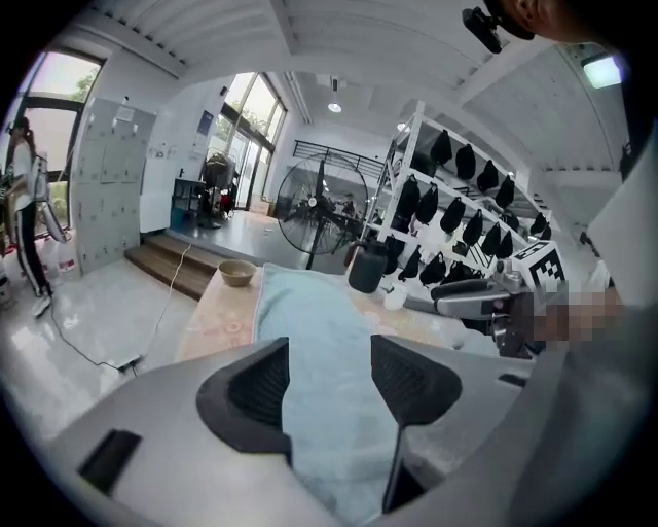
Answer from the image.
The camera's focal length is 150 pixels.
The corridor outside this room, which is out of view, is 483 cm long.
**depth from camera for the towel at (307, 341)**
The camera is 314 mm from the towel at (307, 341).

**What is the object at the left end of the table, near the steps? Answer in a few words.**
A brown bowl

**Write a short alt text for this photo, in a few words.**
Gripper view of a table in a bright workshop

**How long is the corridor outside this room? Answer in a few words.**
483 cm

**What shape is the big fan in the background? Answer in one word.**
Round

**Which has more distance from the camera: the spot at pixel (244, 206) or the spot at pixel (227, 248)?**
The spot at pixel (244, 206) is the farther one.

